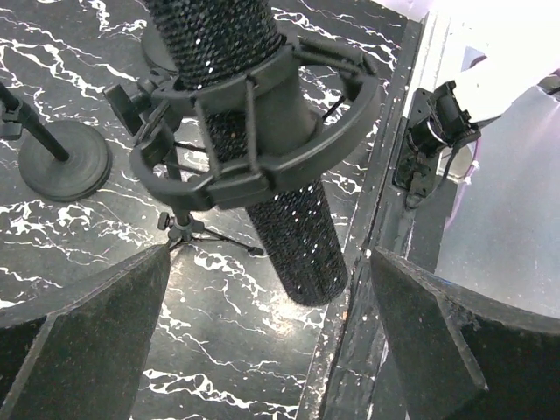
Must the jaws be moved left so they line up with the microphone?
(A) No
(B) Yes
B

